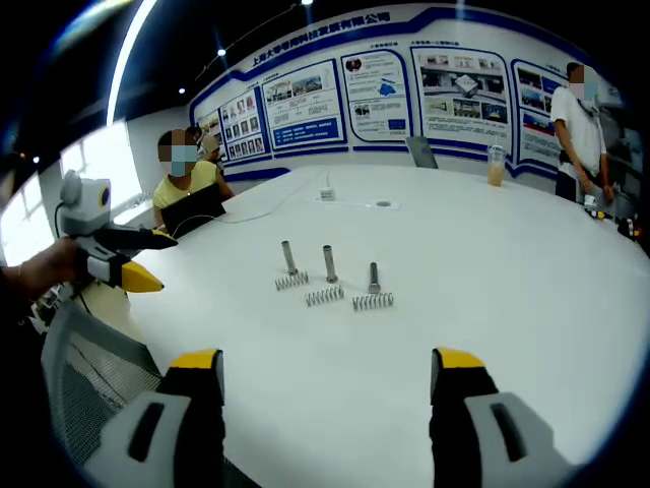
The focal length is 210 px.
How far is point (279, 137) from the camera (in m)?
2.64
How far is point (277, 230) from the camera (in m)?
0.51
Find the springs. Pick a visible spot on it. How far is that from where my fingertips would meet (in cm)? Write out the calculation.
Where the fingertips would meet: pixel (334, 349), depth ~ 12.5 cm
Springs: pixel (325, 296), depth ~ 29.2 cm
Ahead = object depth - fingertip depth = 29.2 - 12.5 = 16.7 cm
Right of the fingertips ~ -0.8 cm
Down from the fingertips ~ 0.1 cm
Straight-line distance = sqrt(ahead**2 + right**2 + down**2) = sqrt(16.7**2 + (-0.8)**2 + 0.1**2) = 16.7 cm
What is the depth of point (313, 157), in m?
2.57
